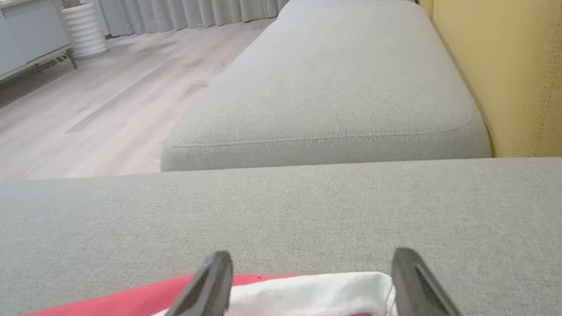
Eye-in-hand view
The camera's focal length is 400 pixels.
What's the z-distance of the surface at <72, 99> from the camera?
I'd estimate 2416 mm.
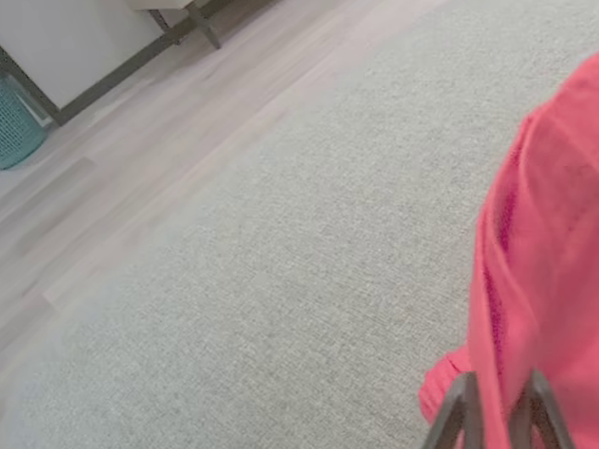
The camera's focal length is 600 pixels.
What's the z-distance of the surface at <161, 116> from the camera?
I'd estimate 2169 mm.
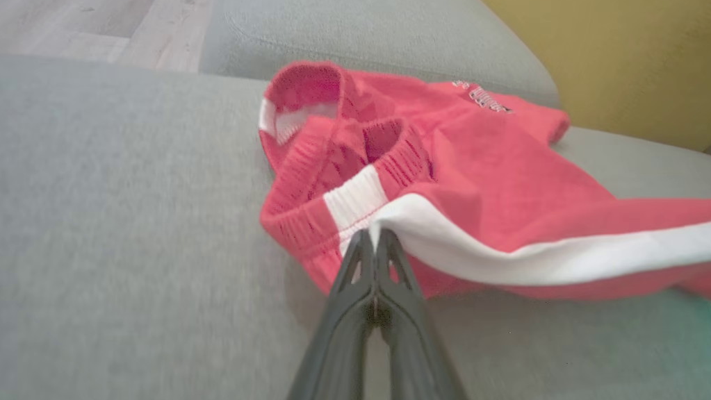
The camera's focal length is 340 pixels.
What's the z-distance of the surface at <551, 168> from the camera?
I'd estimate 228 mm.
